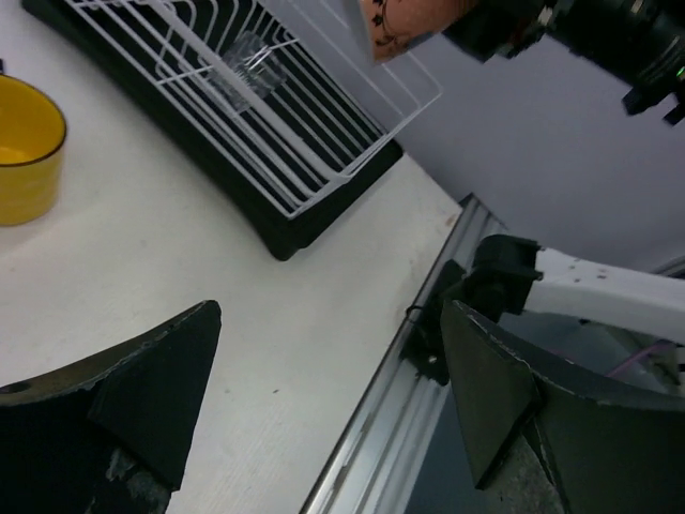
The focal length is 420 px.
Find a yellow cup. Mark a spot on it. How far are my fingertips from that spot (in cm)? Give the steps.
Where the fingertips would meet: pixel (326, 329), depth ~ 14.8 cm
Yellow cup: pixel (32, 120), depth ~ 33.2 cm
Forward = object depth - fingertip depth = 33.2 - 14.8 = 18.4 cm
Right of the fingertips ~ -24.6 cm
Down from the fingertips ~ -13.7 cm
Straight-line distance = sqrt(forward**2 + right**2 + down**2) = sqrt(18.4**2 + (-24.6)**2 + (-13.7)**2) = 33.6 cm
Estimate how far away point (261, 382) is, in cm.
39.7
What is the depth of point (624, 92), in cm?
58.4
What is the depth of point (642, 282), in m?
0.427
